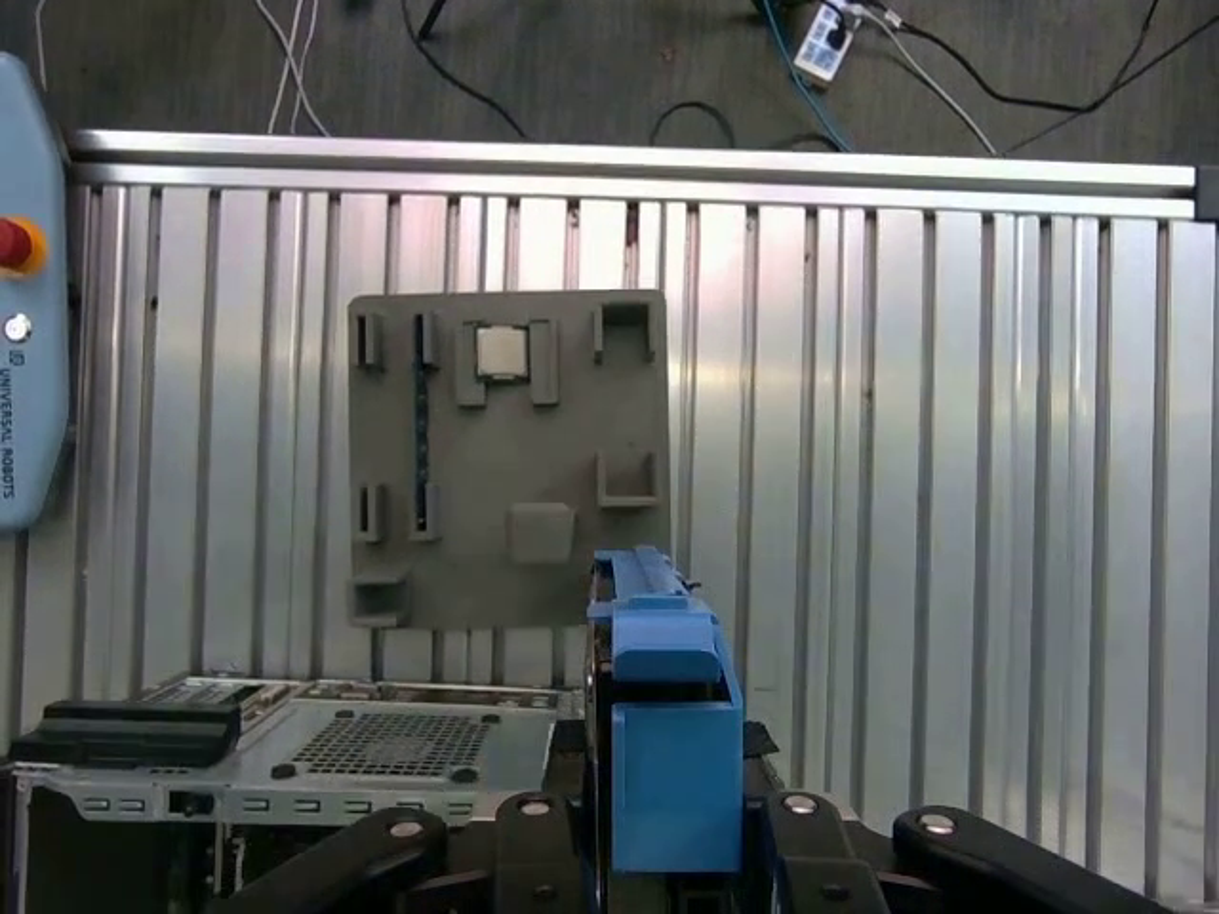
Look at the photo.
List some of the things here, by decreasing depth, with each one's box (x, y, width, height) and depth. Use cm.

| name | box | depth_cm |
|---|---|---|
| white power strip | [792, 0, 67, 88] | 133.9 |
| silver square chip | [476, 326, 54, 55] | 48.4 |

